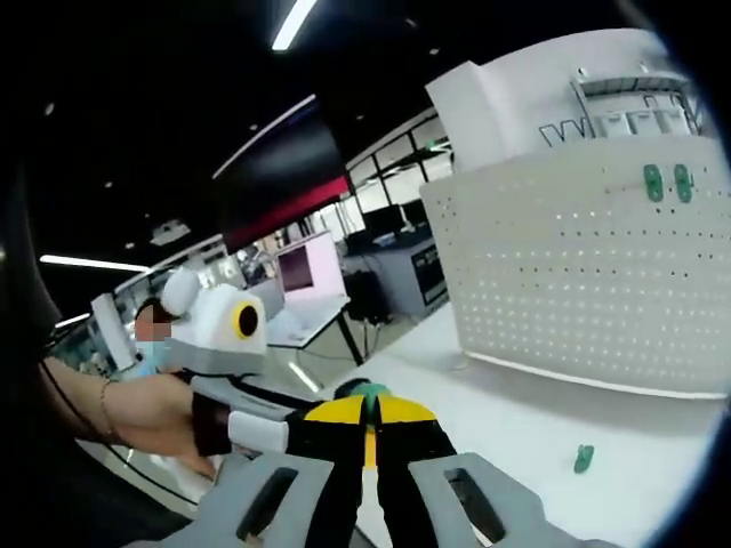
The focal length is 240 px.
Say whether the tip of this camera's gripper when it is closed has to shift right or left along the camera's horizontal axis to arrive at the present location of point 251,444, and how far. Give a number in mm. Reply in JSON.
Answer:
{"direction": "left", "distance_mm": 73}

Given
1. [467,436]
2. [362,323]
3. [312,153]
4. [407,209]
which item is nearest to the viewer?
[467,436]

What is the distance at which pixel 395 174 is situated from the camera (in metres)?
4.22

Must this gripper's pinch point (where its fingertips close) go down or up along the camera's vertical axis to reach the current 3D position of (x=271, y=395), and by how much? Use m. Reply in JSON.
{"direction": "down", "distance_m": 0.025}

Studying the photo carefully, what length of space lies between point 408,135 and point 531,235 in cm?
414.7

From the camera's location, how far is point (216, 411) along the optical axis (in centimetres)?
10.5

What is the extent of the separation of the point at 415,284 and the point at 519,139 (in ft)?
6.61

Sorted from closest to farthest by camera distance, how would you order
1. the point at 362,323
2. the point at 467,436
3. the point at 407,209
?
the point at 467,436
the point at 362,323
the point at 407,209

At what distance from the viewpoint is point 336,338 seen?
2893mm

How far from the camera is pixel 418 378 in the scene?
19.26 inches

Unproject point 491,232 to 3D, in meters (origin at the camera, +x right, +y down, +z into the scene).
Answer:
(0.192, -0.080, 0.341)

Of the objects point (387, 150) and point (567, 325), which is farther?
point (387, 150)

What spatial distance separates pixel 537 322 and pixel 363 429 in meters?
0.37

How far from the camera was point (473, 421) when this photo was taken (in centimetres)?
32.3

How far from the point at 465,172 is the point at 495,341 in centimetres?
31.5

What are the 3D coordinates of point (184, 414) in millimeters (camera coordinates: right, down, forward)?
(-120, 86, 104)

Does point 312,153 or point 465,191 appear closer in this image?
point 465,191

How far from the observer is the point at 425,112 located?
3060 millimetres

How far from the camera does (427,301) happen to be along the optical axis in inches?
101.14

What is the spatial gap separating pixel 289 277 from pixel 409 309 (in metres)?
1.96

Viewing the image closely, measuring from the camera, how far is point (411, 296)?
2.59 meters

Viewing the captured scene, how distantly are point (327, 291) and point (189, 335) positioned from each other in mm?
709

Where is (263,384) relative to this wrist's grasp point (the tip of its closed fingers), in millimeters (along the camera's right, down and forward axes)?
(-92, 22, 32)

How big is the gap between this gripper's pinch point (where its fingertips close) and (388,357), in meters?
0.50

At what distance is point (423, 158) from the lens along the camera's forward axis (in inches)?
142.01

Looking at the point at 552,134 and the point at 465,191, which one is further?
the point at 552,134

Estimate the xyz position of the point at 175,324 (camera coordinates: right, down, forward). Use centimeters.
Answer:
(-13.6, 2.9, 12.7)
